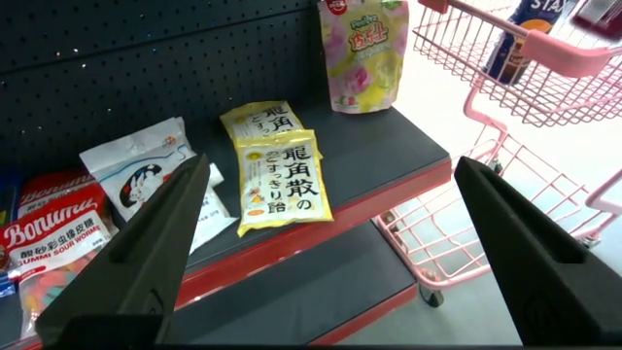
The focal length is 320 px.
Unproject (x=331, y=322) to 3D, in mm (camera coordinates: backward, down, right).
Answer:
(-733, 326, 51)

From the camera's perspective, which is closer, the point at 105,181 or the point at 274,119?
the point at 105,181

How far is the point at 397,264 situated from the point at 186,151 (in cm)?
59.8

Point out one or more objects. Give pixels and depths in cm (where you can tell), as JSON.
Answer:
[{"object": "pink cart", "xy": [531, 97]}, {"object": "shelf", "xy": [408, 155], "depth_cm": 54.5}]

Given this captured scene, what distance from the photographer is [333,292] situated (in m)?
0.775

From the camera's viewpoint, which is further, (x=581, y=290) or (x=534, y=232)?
(x=534, y=232)

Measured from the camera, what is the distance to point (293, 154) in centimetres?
51.0

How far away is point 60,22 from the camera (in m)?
0.414

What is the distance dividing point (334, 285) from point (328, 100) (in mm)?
444

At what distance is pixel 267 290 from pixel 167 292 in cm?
72.7

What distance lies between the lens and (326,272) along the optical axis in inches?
31.76

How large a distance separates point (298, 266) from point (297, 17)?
569mm

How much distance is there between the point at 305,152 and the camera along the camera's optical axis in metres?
0.515

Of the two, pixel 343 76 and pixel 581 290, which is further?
pixel 343 76

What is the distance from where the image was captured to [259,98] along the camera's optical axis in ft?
2.042

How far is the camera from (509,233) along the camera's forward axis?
0.304ft

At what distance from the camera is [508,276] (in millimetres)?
94

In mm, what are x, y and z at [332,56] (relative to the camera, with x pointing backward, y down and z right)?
(-569, -221, 42)
